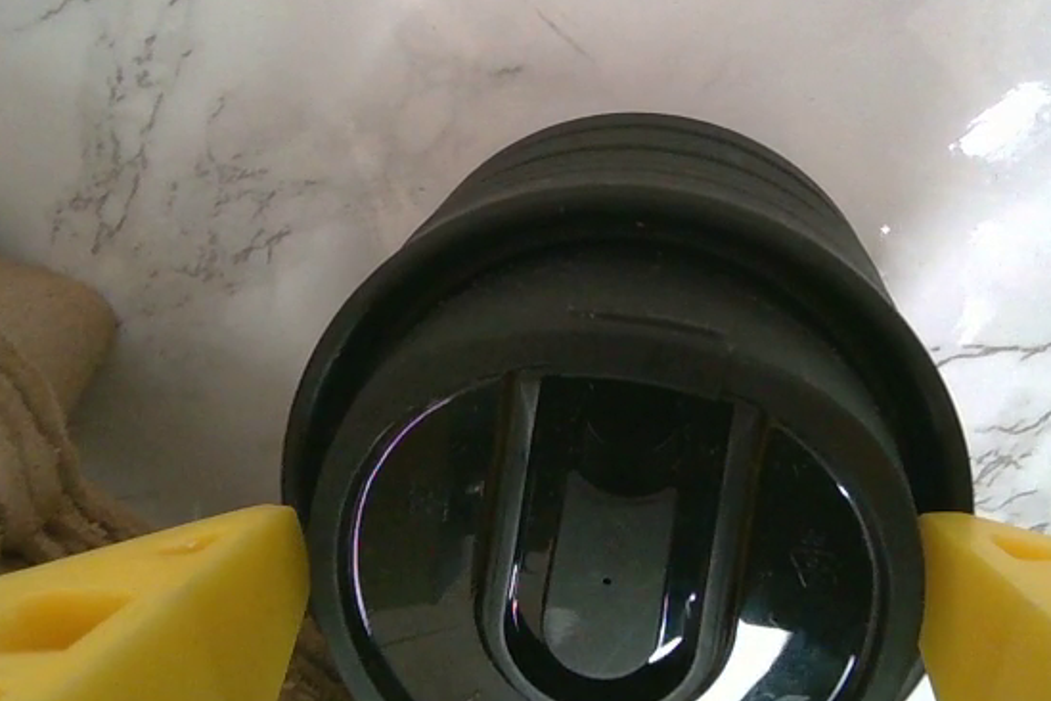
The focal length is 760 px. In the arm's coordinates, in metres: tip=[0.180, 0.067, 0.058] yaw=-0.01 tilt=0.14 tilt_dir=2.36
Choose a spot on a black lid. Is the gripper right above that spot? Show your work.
Black lid: at (623, 426)
Going straight down, the gripper lands at: (606, 543)
Error right in the picture ≈ 0.002 m
Error up in the picture ≈ 0.020 m
Picture right, in the arm's axes = (cos(yaw), sin(yaw)) = (cos(-0.01), sin(-0.01)) = (1.000, -0.010)
Picture up, in the arm's axes = (-sin(yaw), cos(yaw)) = (0.010, 1.000)
Move = error right · picture right + error up · picture up = 0.002 · (1.000, -0.010) + 0.020 · (0.010, 1.000) = (0.002, 0.020) m
New position = tip + move = (0.180, 0.067) + (0.002, 0.020) = (0.182, 0.087) m
Distance to move = √(0.002² + 0.020²) = 0.02010 m
Lined up (within 0.02 m)? 0.02010 ≥ 0.02, so no
